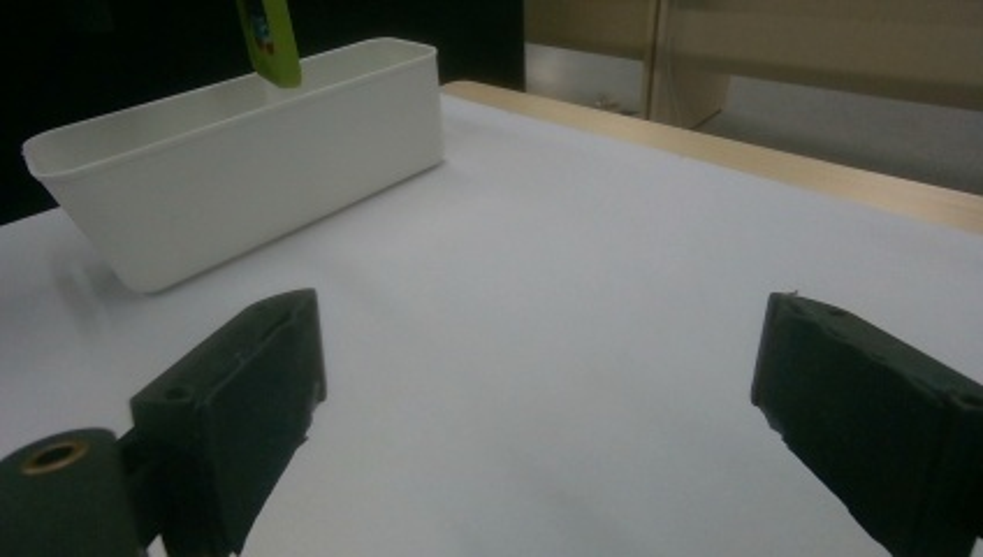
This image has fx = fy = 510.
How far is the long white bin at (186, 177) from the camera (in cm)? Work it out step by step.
Real span ≈ 25.5 cm
Edges: (73, 218), (439, 115)
Span in the image = √((439 - 73)² + (218 - 115)²) = 380 px
Depth = focal length · real span / span in the image = 510 · 25.5 / 380 = 34.2 cm
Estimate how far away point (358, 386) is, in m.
0.257
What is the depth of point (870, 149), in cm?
176.5
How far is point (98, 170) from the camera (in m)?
0.282
